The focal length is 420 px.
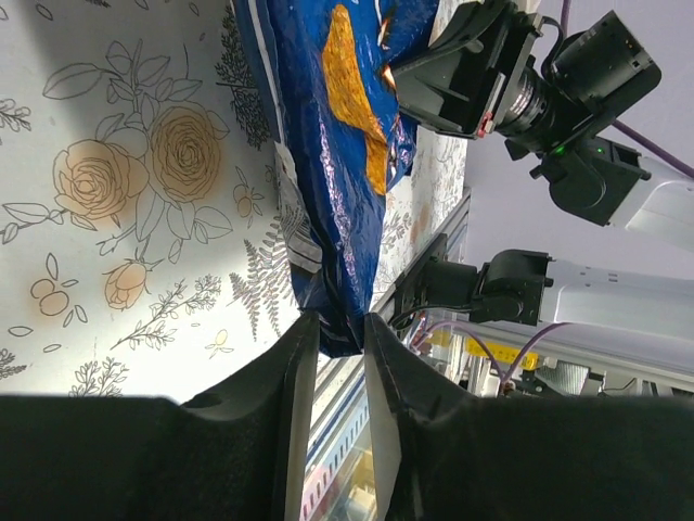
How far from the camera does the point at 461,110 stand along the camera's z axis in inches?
12.83

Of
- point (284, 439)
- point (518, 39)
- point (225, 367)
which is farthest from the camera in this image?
point (518, 39)

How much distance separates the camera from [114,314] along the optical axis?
15.4cm

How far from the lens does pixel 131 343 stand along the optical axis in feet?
0.536

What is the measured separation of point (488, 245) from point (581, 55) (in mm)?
518

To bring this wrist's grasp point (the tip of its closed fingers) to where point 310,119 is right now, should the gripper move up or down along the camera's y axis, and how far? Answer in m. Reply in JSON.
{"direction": "up", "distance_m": 0.069}

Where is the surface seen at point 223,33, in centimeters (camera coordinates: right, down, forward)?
(-5.4, -9.9, 17.8)

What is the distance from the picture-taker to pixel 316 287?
0.524ft

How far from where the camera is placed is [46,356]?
0.440 feet

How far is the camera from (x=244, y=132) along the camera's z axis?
0.201m

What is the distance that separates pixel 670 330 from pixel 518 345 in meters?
0.368

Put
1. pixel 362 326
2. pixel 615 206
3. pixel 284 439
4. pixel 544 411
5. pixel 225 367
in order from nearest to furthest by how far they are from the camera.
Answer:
pixel 544 411, pixel 284 439, pixel 362 326, pixel 225 367, pixel 615 206

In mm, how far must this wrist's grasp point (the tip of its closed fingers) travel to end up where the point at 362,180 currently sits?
70

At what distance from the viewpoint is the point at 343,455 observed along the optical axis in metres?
0.400

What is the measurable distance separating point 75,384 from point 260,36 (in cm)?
13.4

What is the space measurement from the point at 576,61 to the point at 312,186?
315 mm

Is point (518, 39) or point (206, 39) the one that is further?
point (518, 39)

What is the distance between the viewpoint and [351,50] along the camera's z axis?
204 mm

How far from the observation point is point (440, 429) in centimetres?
4.3

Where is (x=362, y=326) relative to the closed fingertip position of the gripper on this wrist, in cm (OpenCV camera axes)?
(0.8, 0.3, 0.3)

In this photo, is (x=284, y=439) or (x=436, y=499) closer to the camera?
(x=436, y=499)

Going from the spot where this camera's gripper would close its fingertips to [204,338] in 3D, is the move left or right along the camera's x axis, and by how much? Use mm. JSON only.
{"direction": "left", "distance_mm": 66}

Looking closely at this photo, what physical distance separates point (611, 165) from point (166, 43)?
36.6 centimetres

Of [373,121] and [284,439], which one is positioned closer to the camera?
[284,439]

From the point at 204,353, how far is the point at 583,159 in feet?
1.163

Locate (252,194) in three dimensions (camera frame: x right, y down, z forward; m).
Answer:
(-0.050, -0.036, 0.214)

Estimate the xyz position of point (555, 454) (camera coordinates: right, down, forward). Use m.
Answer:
(0.015, 0.014, 0.031)
